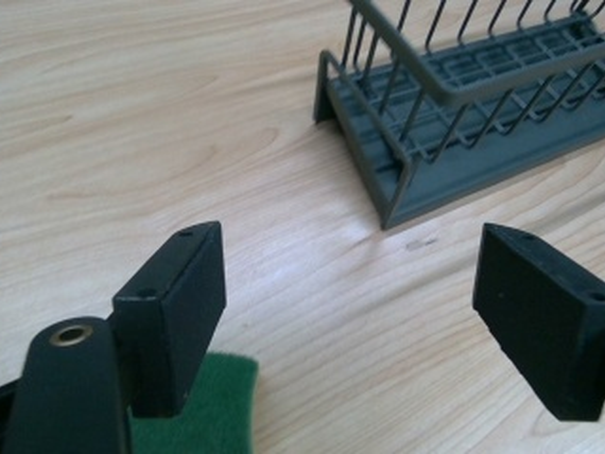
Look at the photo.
So is the green sponge at (214, 405) further from the camera than 30 centimeters, would you say? (yes/no)
Answer:
No.
Need the closer of pixel (286, 299) and pixel (535, 214) to the camera.
Answer:
pixel (286, 299)
For my depth test, please say which of pixel (295, 72) and pixel (377, 144) is the farther object.
Answer:
pixel (295, 72)
hey which is further back, pixel (322, 106) or pixel (120, 426)
Answer:
pixel (322, 106)
What's the depth to pixel (541, 279)? (in cm) No need to be exact. Just the number.
Answer:
8
